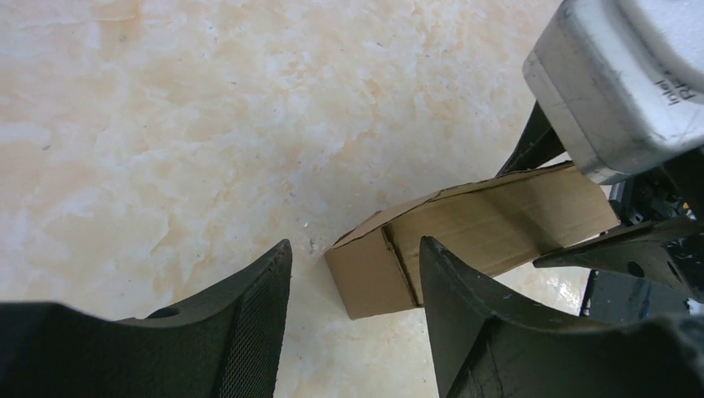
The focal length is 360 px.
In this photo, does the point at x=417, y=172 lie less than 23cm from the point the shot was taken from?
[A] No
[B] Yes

A

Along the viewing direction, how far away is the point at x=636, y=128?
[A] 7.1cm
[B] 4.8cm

A

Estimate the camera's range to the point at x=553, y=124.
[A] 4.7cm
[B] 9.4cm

B

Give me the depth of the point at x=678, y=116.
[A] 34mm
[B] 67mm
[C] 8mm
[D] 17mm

B

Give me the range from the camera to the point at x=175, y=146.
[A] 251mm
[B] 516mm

A

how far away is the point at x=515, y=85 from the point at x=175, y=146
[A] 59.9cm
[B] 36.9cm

B

